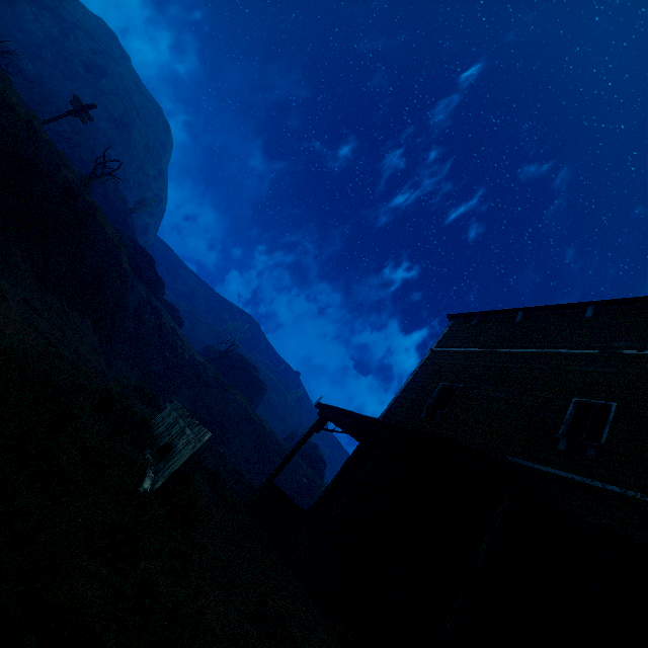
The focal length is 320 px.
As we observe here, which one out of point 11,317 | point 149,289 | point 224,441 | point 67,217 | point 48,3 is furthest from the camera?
point 48,3

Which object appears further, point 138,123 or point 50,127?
point 138,123

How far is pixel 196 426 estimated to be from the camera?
5.57 metres

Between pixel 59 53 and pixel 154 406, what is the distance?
55.0 meters

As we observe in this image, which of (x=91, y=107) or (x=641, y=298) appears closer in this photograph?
(x=641, y=298)

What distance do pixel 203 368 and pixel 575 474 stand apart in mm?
27674

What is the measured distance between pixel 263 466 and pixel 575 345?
2319cm

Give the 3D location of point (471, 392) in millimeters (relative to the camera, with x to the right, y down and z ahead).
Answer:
(4753, 2205, 10453)

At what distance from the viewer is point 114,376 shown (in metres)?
12.4

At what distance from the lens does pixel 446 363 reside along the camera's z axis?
12414 mm

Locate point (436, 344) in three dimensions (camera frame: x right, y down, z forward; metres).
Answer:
(4.81, 0.88, 13.80)

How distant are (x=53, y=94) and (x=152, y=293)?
81.8 feet

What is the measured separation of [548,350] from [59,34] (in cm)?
6619

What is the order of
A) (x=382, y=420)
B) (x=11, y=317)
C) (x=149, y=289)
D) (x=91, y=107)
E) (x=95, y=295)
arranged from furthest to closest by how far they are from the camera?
(x=149, y=289)
(x=91, y=107)
(x=95, y=295)
(x=382, y=420)
(x=11, y=317)

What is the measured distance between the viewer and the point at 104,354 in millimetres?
14617

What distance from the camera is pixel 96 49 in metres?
48.7

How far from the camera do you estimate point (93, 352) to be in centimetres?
1272

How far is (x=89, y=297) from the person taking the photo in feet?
48.2

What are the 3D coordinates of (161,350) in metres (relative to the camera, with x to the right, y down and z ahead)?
(-12.79, 2.11, 25.50)

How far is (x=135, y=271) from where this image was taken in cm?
2931

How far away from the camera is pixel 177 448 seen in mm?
5199

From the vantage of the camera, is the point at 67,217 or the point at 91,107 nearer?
the point at 67,217

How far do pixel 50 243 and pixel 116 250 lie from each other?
5.61m
